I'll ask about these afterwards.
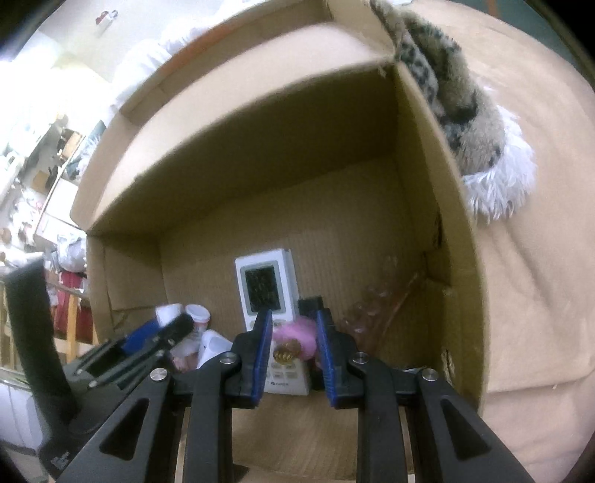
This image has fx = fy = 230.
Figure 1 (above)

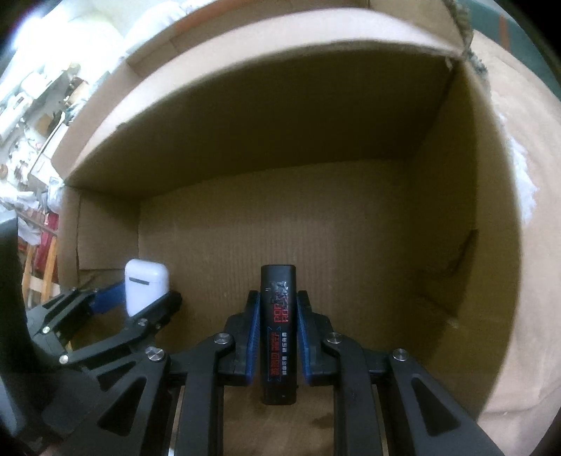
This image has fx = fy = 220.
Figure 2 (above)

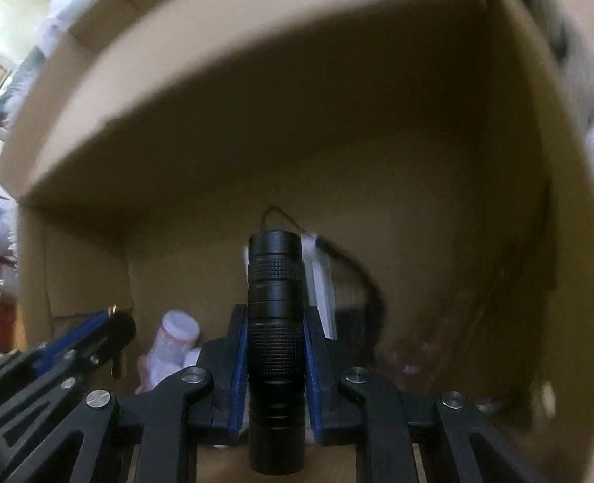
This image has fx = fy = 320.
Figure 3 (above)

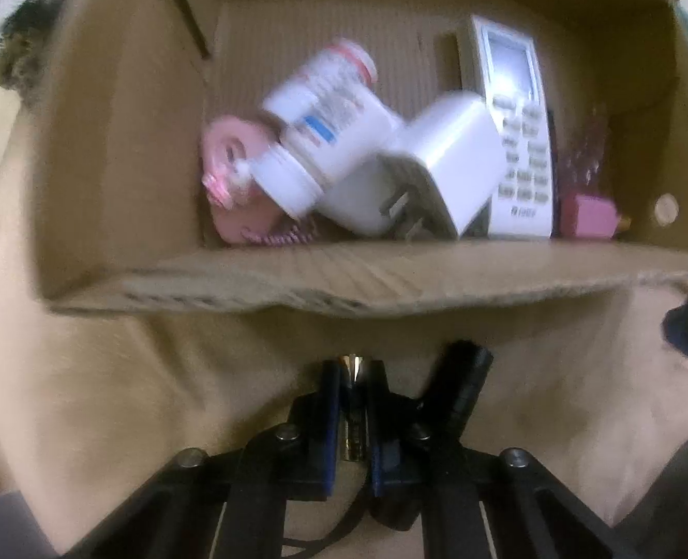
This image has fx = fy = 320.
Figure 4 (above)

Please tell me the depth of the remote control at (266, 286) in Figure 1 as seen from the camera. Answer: Looking through the camera, the remote control at (266, 286) in Figure 1 is about 17.2cm away.
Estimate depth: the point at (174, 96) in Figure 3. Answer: From the lens, the point at (174, 96) in Figure 3 is about 10.1cm away.
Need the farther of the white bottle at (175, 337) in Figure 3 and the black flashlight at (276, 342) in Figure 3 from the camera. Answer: Checking the white bottle at (175, 337) in Figure 3 against the black flashlight at (276, 342) in Figure 3, the farther from the camera turns out to be the white bottle.
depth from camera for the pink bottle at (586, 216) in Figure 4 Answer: Looking through the camera, the pink bottle at (586, 216) in Figure 4 is about 13.3cm away.
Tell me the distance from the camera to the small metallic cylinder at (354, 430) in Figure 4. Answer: The small metallic cylinder at (354, 430) in Figure 4 has a depth from the camera of 10.9cm.
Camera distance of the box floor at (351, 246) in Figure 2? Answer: The box floor at (351, 246) in Figure 2 appears at a camera distance of 14.4cm.
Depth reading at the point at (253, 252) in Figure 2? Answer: The camera is separated from the point at (253, 252) in Figure 2 by 16.7cm.
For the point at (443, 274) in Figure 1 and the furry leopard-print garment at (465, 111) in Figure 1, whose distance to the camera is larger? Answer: Comparing how far the point at (443, 274) in Figure 1 and the furry leopard-print garment at (465, 111) in Figure 1 are from the camera, the farther is the furry leopard-print garment at (465, 111) in Figure 1.
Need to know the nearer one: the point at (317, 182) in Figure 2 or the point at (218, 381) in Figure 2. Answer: Of the point at (317, 182) in Figure 2 and the point at (218, 381) in Figure 2, the shallower in depth is the point at (218, 381) in Figure 2.
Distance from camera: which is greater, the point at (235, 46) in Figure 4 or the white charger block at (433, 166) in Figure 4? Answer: From the camera's viewpoint, the farther of the point at (235, 46) in Figure 4 and the white charger block at (433, 166) in Figure 4 is the point at (235, 46) in Figure 4.
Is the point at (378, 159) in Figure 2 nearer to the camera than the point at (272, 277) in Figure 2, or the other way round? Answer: The nearer to the camera, of the point at (272, 277) in Figure 2 and the point at (378, 159) in Figure 2, is the point at (272, 277) in Figure 2.
